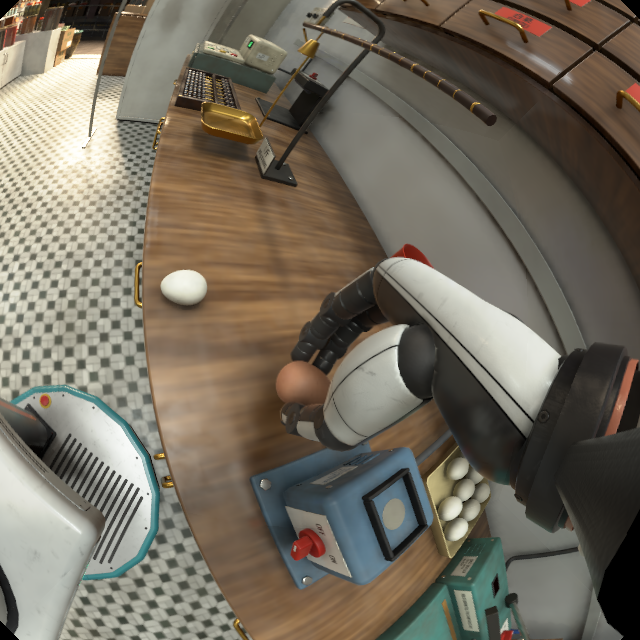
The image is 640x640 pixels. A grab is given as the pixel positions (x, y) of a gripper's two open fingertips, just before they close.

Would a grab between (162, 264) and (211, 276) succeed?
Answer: No

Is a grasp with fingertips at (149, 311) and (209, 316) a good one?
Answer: No

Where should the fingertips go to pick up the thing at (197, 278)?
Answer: [[153, 287], [210, 297]]

